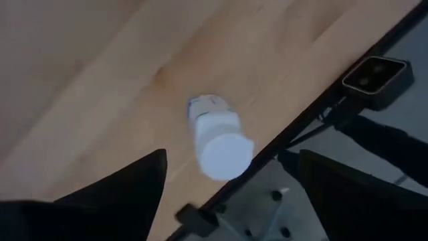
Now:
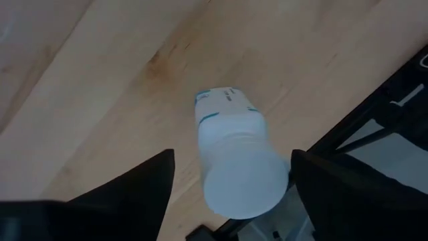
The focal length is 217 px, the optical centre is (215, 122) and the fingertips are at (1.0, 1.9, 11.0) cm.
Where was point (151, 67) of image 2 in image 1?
[157, 77]
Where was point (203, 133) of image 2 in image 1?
[199, 125]
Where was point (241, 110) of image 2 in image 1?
[222, 111]
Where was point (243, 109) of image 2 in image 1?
[224, 110]
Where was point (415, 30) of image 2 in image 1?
[341, 57]
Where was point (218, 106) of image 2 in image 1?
[207, 107]
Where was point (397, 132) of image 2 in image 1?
[332, 128]
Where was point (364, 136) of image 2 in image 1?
[309, 132]
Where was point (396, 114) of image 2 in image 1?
[331, 115]
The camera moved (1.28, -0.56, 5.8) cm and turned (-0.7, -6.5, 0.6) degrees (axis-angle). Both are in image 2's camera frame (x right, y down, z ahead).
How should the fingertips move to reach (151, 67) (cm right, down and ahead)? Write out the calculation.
In image 1: (157, 77)
Lens distortion: small
Corrected for the turn = (157, 77) rotated by (0.7, 6.5, -0.6) degrees = (182, 76)
Disparity in x = 182 - 151 = 31 px
Pixels from centre = 182 - 215 = -33 px
Depth = (focal length * move right - pixels from centre * move ahead) / disparity = (217 * 1.28 - (-33) * 5.8) / 31 = (277.76 - (-191.4)) / 31 = 469.16 / 31 = 15.1 cm
Right of the camera = (x - centre x) * depth / focal length = (151 - 215) * 15.1 / 217 = -4.5 cm
Down from the camera = (y - centre y) * depth / focal length = (67 - 122) * 15.1 / 217 = -3.8 cm
Offset = (right, down, depth) - fingertips = (-4.5, -3.8, 15.1) - (1.0, 1.9, 11.0) = (-5.5, -5.7, 4.1) cm
Between the fingers? no
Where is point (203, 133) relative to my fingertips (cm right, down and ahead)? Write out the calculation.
In image 1: (199, 125)
Lens distortion: small
Corrected for the turn = (199, 125) rotated by (0.7, 6.5, -0.6) degrees = (224, 122)
Disparity in x = 224 - 203 = 21 px
Pixels from centre = 224 - 215 = 9 px
Depth = (focal length * move right - pixels from centre * move ahead) / disparity = (217 * 1.28 - 9 * 5.8) / 21 = (277.76 - 52.2) / 21 = 225.56 / 21 = 10.7 cm
Right of the camera = (x - centre x) * depth / focal length = (203 - 215) * 10.7 / 217 = -0.6 cm
Down from the camera = (y - centre y) * depth / focal length = (133 - 122) * 10.7 / 217 = 0.5 cm
Offset = (right, down, depth) - fingertips = (-0.6, 0.5, 10.7) - (1.0, 1.9, 11.0) = (-1.6, -1.4, -0.3) cm
Between the fingers? maybe
